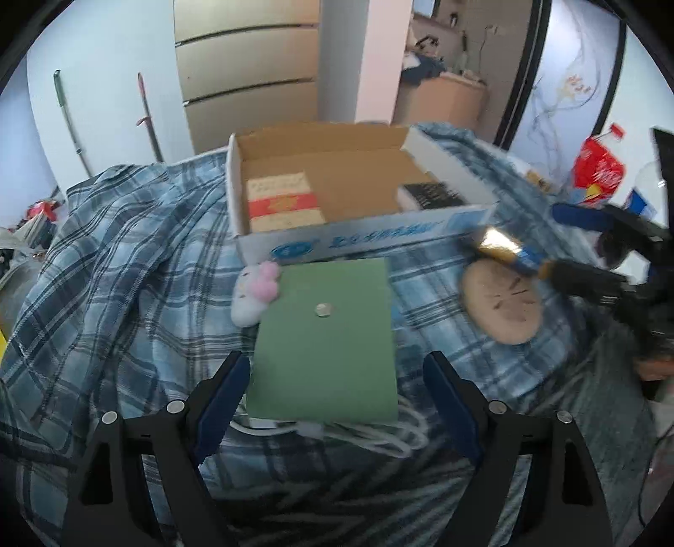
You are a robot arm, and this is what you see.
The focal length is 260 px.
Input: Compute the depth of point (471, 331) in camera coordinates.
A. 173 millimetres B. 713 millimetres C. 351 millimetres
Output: A
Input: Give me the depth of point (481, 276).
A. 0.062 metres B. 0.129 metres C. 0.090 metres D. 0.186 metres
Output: D
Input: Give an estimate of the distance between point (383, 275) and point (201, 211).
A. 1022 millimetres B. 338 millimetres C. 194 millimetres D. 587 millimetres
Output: C
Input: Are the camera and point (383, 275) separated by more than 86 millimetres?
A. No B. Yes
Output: B
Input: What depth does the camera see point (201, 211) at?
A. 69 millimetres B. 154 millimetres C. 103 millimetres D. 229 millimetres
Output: D
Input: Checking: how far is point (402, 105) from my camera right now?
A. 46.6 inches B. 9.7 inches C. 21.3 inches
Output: A
